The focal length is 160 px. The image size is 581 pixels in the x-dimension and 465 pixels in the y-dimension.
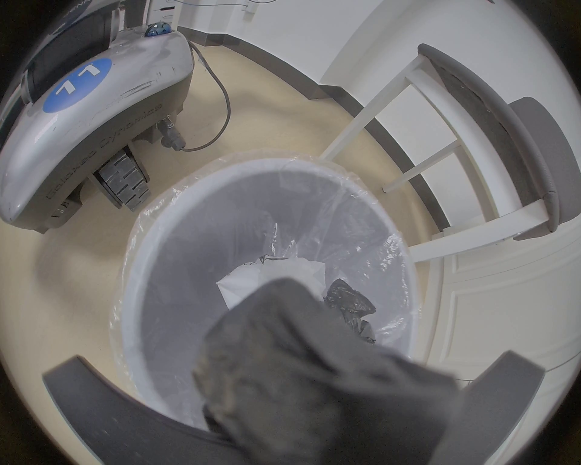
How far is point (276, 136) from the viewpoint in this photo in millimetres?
458

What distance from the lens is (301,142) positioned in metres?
0.502

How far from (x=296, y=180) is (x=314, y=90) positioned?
806 millimetres

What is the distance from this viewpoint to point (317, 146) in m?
0.533

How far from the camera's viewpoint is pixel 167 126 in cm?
19.4

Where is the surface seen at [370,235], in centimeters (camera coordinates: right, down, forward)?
(8.4, 0.2, 15.5)

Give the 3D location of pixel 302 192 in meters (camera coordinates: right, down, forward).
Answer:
(0.010, -0.035, 0.133)

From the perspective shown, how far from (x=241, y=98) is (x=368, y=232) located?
0.634 m

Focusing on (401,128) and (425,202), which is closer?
(401,128)

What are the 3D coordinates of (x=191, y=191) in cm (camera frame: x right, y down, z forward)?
(-5.9, -2.5, 8.3)

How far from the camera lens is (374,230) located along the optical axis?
0.496 ft

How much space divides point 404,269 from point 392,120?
3.246 ft

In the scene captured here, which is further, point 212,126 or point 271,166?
point 212,126

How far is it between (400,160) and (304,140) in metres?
0.703

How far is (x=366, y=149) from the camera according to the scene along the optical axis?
0.705 m

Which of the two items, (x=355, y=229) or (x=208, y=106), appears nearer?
(x=355, y=229)

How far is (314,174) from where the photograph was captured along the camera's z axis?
0.399 ft

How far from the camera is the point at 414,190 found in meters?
0.847

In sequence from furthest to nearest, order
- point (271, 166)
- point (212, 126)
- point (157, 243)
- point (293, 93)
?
point (293, 93)
point (212, 126)
point (271, 166)
point (157, 243)

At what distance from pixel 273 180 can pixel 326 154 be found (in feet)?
1.292

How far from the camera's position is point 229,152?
368 mm

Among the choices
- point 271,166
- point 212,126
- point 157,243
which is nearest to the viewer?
point 157,243

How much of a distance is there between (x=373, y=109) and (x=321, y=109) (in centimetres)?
49.4
